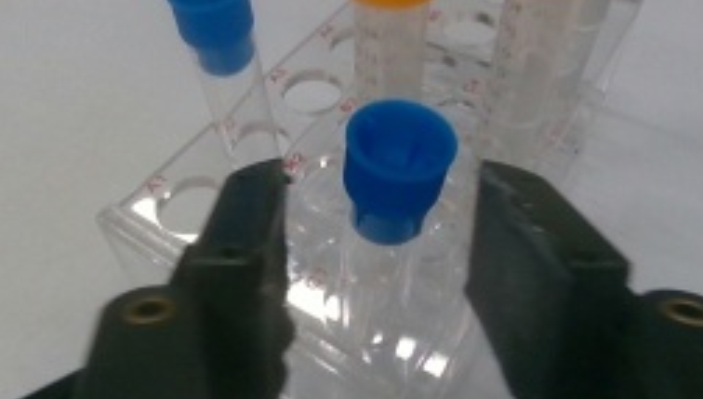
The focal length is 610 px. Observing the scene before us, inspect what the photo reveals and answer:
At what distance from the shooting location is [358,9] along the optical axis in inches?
4.92

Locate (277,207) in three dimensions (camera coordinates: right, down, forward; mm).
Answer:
(-11, 1, 88)

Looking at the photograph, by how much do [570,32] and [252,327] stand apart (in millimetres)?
103

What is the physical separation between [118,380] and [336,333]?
62 millimetres

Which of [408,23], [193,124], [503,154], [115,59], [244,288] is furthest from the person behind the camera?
[115,59]

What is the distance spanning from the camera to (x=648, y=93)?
26.4cm

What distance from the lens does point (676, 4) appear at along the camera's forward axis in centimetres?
30.4

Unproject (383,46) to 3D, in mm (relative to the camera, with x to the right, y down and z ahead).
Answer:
(7, -33, 129)

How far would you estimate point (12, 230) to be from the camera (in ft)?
0.734

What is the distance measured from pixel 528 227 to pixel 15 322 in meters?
0.185

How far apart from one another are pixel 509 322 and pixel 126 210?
9.3 cm

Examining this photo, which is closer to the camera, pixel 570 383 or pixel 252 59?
pixel 570 383

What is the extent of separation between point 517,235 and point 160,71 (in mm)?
238

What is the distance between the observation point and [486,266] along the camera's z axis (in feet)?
0.300

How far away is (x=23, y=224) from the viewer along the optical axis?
0.225 metres

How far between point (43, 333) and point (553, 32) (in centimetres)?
17.9

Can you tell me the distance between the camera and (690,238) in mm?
217

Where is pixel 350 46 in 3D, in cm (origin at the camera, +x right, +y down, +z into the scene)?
(-0.1, -4.6, 18.0)

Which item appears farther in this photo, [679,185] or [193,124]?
[193,124]

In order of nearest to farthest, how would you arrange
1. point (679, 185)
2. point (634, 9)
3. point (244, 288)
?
point (244, 288) < point (634, 9) < point (679, 185)

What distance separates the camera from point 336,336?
0.115 meters

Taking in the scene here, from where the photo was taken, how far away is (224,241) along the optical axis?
0.076 metres

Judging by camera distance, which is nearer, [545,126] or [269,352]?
[269,352]
